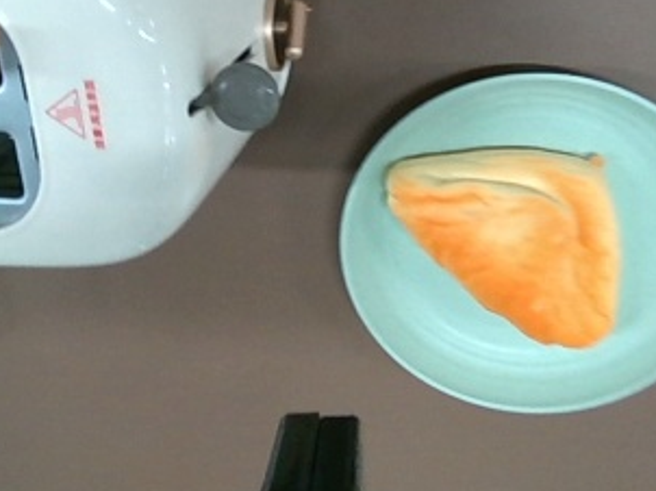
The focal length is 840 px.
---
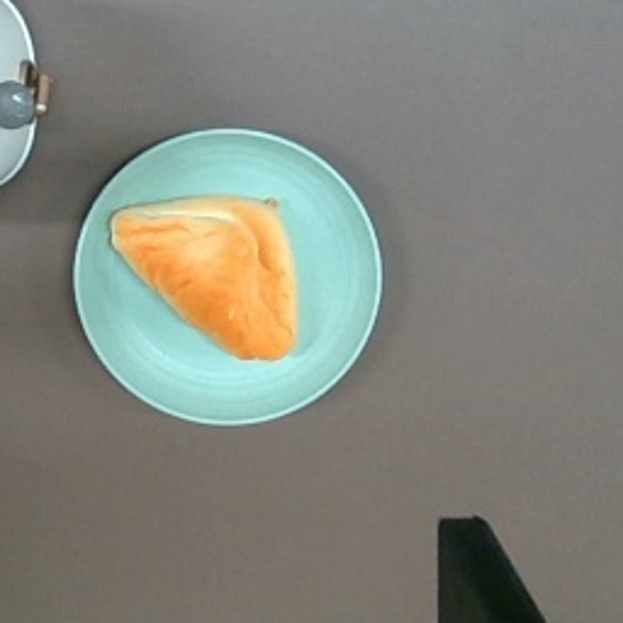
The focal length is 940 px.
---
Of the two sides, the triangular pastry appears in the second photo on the left.
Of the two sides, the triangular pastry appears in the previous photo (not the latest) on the right.
